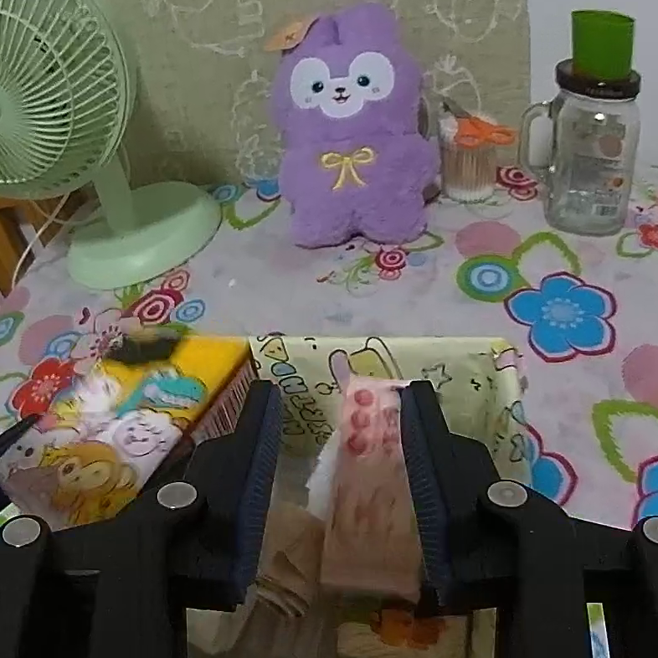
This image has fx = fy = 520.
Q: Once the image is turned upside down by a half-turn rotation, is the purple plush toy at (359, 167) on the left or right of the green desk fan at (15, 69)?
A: left
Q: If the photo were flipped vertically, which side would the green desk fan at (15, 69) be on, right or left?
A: left
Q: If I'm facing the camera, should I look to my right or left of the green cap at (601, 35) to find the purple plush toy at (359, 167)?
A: right
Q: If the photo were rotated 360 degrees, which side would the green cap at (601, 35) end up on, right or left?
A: right
